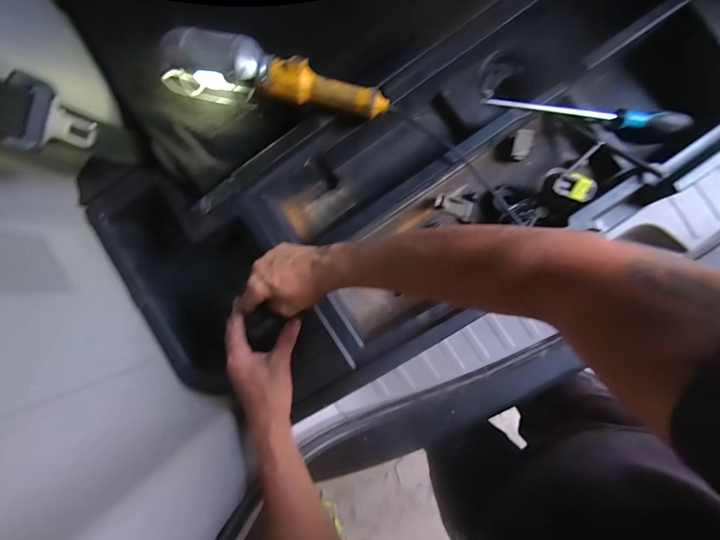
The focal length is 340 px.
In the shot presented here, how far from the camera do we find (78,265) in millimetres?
465

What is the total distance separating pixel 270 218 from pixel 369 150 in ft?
0.62

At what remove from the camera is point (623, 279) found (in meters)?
0.20

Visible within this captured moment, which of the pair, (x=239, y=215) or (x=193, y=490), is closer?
(x=193, y=490)

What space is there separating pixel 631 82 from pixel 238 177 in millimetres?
592

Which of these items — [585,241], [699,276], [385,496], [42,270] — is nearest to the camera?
[699,276]

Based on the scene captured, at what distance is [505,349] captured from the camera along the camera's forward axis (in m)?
0.53

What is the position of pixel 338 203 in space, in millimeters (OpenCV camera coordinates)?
(-35, -108, 559)

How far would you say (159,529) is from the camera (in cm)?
30.3

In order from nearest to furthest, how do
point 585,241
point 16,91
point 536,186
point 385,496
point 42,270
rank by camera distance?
point 585,241
point 16,91
point 42,270
point 536,186
point 385,496

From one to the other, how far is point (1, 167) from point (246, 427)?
1.480ft

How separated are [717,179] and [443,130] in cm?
38.9

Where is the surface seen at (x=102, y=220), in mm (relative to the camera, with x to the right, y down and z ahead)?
(-390, -75, 523)

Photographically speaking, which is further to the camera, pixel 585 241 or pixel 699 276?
pixel 585 241

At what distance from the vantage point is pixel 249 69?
1.450 ft

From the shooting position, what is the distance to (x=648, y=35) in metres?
0.47

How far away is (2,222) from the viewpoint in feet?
1.35

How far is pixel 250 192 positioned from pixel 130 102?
0.740 ft

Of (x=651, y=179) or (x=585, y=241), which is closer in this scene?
(x=585, y=241)

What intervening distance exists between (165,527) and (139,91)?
0.55 m

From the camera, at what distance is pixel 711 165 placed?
16.86 inches

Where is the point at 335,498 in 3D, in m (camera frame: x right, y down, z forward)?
(-0.093, 0.854, 1.289)

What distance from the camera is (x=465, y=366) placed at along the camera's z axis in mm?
531
